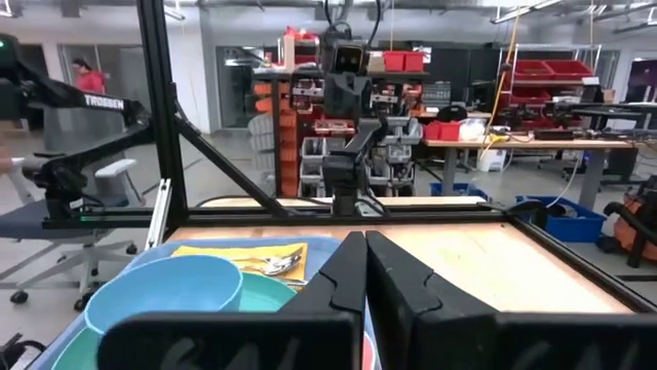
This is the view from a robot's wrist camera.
For the surface at [165, 249] versus the surface at [300, 66], closer to the camera is the surface at [165, 249].
For the surface at [410, 245] versus the surface at [461, 123], closer to the camera is the surface at [410, 245].
For the surface at [285, 79] versus the surface at [130, 63], closer to the camera is the surface at [285, 79].
The distance from the camera to the surface at [30, 269] is 2.05 metres.
In the real scene, the surface at [300, 66] and the surface at [165, 249] are separated by 2.04 metres, point to point.
The distance of the surface at [461, 123] from the surface at [285, 79] is about 1.31 metres.
